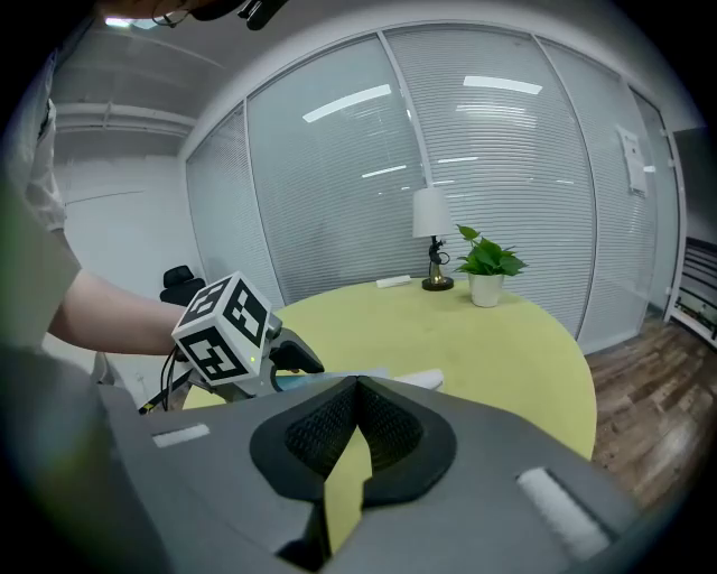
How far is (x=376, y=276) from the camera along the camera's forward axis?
952 mm

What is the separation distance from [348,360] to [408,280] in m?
0.529

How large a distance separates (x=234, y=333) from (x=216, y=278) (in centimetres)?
189.1

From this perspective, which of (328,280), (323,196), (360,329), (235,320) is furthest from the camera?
(328,280)

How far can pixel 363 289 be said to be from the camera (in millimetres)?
807

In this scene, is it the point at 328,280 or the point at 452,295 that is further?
the point at 328,280

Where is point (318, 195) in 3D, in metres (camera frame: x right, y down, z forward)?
(-0.231, -0.537, 0.891)

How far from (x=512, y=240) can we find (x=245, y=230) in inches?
67.84

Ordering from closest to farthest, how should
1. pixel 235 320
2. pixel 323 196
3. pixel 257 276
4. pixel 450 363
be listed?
1. pixel 235 320
2. pixel 450 363
3. pixel 323 196
4. pixel 257 276

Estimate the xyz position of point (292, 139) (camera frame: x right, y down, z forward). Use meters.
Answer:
(-0.407, -0.922, 0.806)

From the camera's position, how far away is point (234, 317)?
0.115 meters

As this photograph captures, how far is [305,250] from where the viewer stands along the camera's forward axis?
3.375ft

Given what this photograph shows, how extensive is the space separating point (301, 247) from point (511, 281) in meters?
1.248

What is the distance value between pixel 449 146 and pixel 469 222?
396mm

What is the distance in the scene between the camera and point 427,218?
1.784 ft

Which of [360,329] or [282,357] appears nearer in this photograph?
[282,357]

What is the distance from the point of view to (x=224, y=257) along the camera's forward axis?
128.8 centimetres

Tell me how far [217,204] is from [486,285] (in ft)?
6.144

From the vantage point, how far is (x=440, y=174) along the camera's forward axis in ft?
2.253

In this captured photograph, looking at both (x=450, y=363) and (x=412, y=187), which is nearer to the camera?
(x=450, y=363)

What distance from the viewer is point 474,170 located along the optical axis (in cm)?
63.0

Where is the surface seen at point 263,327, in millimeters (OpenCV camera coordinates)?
(-92, 38, 149)

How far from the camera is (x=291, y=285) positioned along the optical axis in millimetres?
1147
